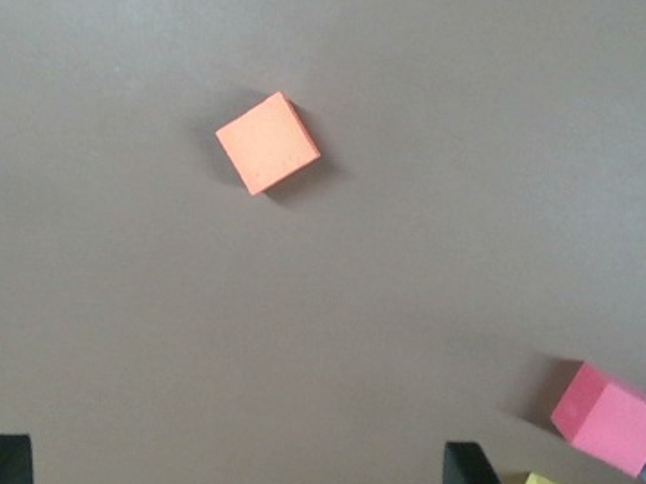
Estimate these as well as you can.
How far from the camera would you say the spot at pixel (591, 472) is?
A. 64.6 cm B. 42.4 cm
A. 64.6 cm

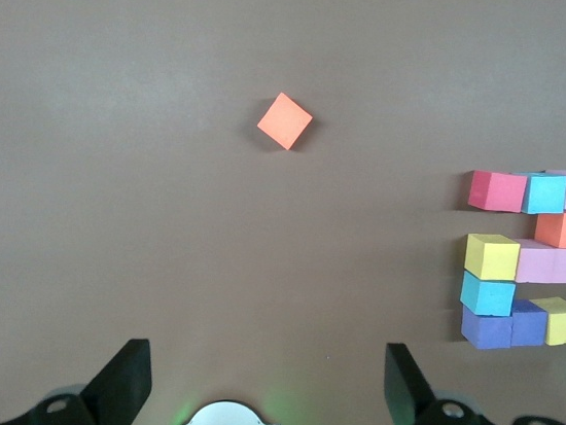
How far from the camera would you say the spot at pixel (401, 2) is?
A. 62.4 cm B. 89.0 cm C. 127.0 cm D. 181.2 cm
A. 62.4 cm

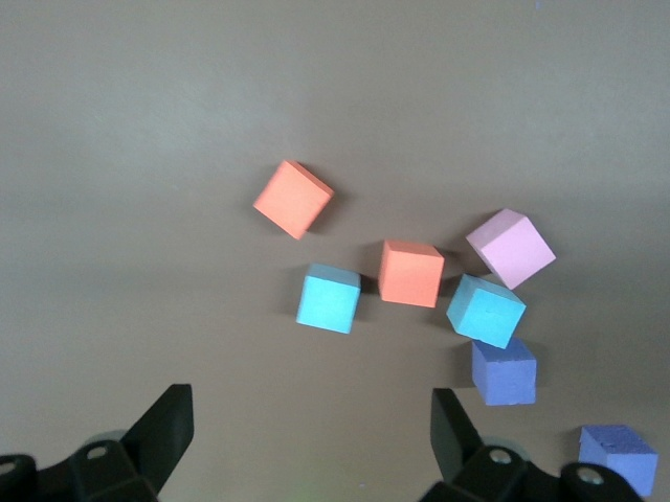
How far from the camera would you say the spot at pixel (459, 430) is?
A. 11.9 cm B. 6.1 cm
A. 11.9 cm

